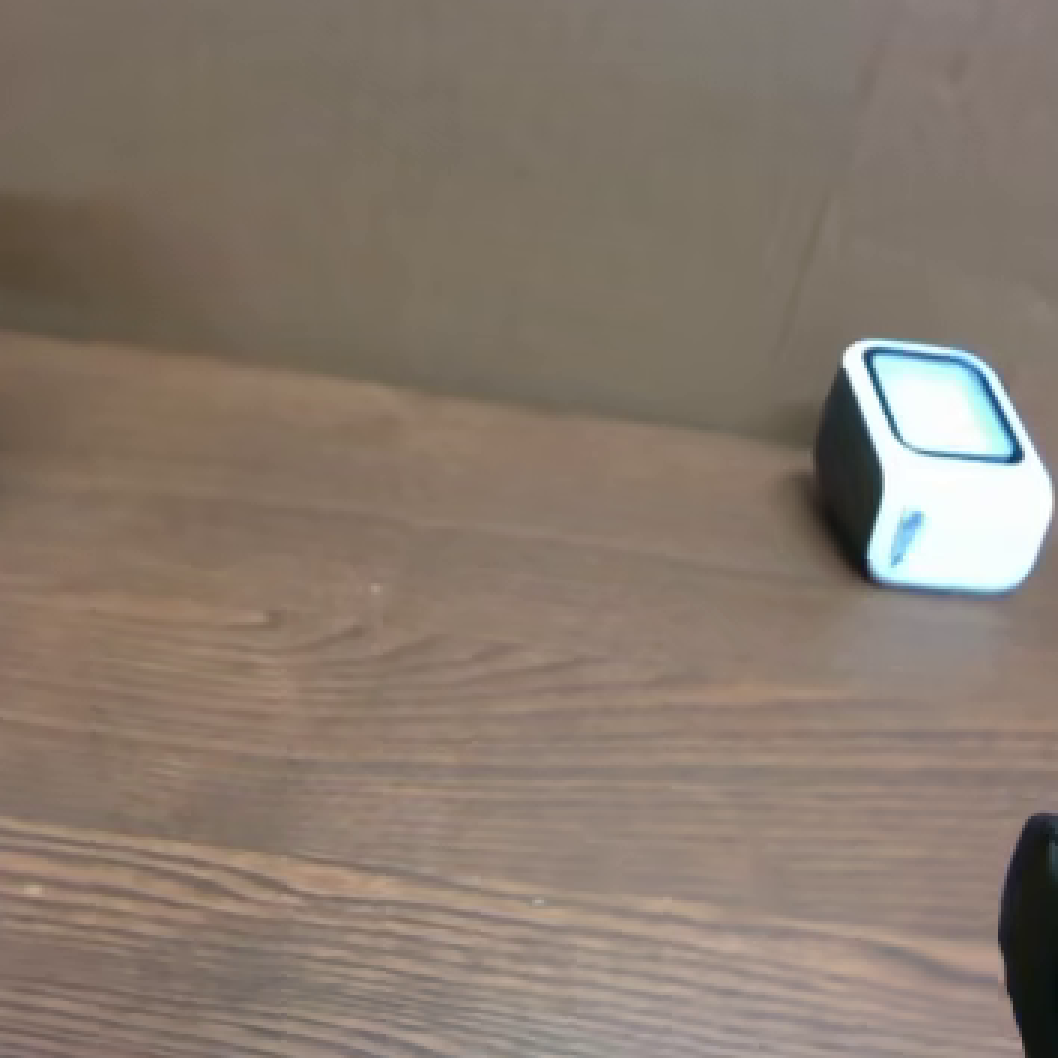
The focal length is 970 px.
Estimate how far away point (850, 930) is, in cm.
30.1
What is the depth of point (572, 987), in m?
0.272
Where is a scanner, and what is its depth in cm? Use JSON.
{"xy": [936, 467], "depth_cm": 46.6}
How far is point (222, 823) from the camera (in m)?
0.305
